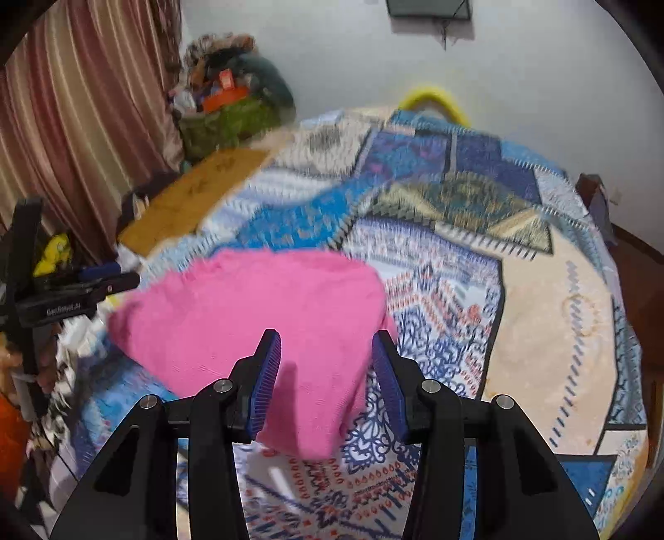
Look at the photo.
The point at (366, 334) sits 16.4 centimetres from the camera.
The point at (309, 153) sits 58.7 centimetres from the camera.
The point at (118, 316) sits 20.6 centimetres from the camera.
